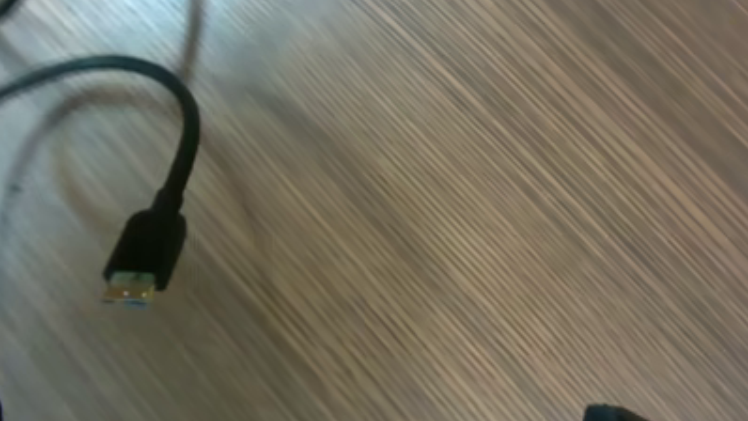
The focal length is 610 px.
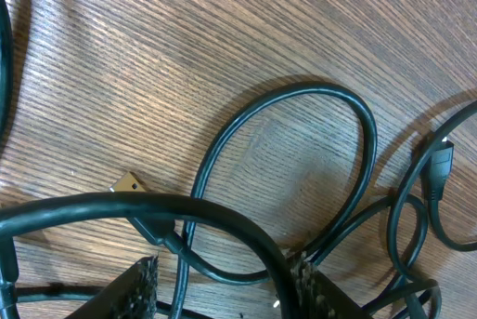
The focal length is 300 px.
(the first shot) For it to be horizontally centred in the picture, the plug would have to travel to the right.
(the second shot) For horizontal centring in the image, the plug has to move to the left.
